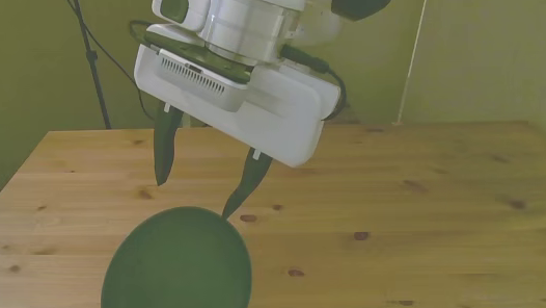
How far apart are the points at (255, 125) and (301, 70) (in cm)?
6.3
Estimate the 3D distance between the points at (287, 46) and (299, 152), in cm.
9.3
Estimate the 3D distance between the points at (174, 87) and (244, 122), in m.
0.081
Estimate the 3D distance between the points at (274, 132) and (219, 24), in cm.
10.4
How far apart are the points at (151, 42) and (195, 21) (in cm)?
6.8
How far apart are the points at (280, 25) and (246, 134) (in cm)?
10.1
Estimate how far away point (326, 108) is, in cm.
34.8
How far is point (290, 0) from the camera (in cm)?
32.5
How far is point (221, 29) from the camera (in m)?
0.332
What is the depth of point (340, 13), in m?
0.414
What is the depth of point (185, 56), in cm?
38.8
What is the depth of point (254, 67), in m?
0.354
